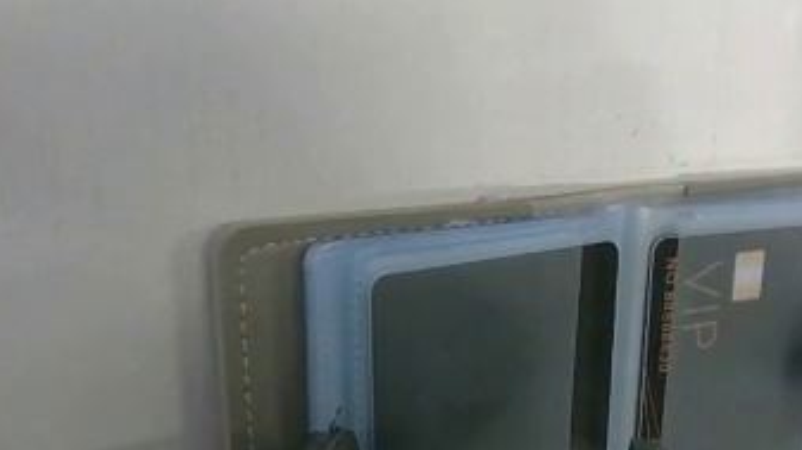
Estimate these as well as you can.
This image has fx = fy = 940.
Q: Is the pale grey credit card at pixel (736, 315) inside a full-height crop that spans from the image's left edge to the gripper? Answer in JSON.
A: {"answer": "no"}
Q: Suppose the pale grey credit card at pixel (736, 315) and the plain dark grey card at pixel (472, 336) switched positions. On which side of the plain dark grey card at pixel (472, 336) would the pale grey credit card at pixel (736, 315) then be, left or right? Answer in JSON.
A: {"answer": "left"}
